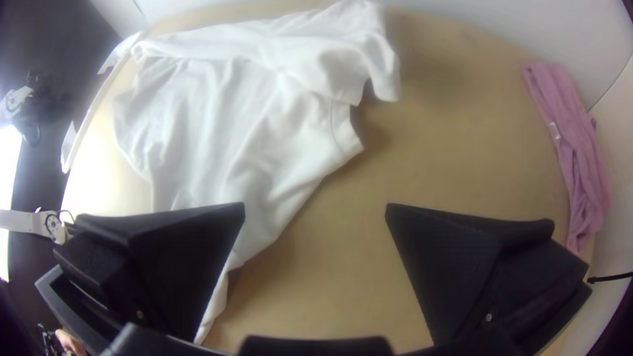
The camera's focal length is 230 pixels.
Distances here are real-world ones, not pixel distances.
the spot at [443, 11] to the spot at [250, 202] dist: 0.552 m.
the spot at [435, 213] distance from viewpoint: 0.071 m.
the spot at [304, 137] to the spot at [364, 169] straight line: 0.073 m.
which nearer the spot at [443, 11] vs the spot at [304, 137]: The spot at [304, 137].
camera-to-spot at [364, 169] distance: 0.239 m.
